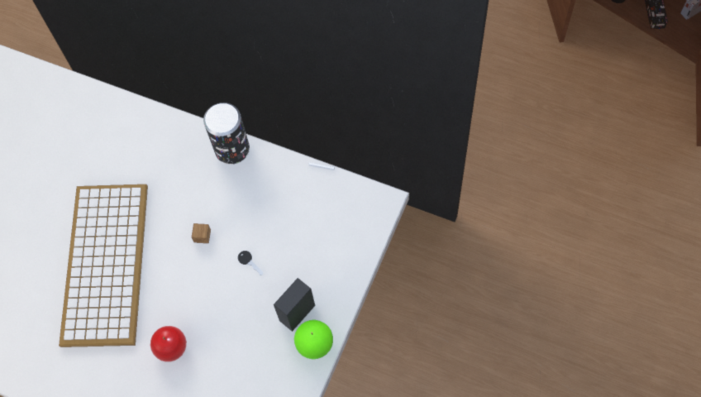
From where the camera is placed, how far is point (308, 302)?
164.3cm

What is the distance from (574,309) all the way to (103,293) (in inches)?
54.62

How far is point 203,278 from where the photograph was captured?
1.72 m

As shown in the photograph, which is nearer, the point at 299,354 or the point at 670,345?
the point at 299,354

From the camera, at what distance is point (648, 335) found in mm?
2578

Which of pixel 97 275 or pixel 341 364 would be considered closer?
pixel 97 275

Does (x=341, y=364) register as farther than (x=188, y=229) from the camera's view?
Yes

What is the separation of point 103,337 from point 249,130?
117.3 centimetres

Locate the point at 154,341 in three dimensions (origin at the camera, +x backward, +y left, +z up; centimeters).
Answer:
(-162.3, 32.7, -23.7)

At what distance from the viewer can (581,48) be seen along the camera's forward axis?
2948 mm

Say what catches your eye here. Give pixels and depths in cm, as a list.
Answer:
- key [248, 260]: 172.5 cm
- keyboard [104, 266]: 172.1 cm

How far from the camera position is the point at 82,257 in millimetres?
1730

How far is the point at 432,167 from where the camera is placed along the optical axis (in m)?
2.48

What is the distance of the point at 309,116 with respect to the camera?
8.230 feet

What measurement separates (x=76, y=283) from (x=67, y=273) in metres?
0.03

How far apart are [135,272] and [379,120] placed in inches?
33.75

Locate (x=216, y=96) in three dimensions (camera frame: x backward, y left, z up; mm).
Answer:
(-2633, 360, 276)

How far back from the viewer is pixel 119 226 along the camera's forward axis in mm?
1752
